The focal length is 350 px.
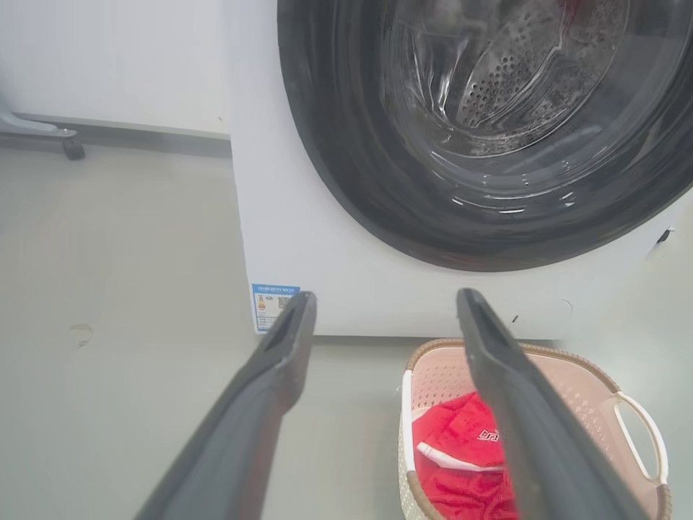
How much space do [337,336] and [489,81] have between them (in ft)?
1.529

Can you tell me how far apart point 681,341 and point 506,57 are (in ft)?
2.616

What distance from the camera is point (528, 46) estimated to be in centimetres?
34.6

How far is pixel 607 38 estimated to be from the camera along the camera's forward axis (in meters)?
0.323

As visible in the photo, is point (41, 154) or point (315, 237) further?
point (41, 154)

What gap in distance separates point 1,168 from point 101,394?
2.698 ft

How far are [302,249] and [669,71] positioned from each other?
1.465 ft

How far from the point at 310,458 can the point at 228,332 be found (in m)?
0.262

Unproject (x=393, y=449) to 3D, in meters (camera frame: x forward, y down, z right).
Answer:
(0.497, 0.277, 0.068)

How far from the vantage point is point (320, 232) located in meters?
0.471

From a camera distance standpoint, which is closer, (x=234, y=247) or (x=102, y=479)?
(x=102, y=479)

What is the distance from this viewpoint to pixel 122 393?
1.789 feet

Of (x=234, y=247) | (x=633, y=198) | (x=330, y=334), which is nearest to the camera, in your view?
(x=633, y=198)

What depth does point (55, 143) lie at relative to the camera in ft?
3.525

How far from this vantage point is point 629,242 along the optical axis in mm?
474

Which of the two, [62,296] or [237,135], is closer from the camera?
[237,135]

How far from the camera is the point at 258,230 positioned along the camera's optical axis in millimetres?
475

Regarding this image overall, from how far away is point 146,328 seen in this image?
2.083 ft

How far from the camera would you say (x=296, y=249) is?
490mm

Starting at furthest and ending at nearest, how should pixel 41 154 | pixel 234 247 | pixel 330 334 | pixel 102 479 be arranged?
pixel 41 154 → pixel 234 247 → pixel 330 334 → pixel 102 479

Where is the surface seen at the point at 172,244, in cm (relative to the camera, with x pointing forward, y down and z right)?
(80.4, -3.2, -36.6)

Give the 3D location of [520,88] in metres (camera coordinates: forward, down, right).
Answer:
(0.368, -0.187, 0.189)

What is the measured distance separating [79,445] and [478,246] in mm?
580
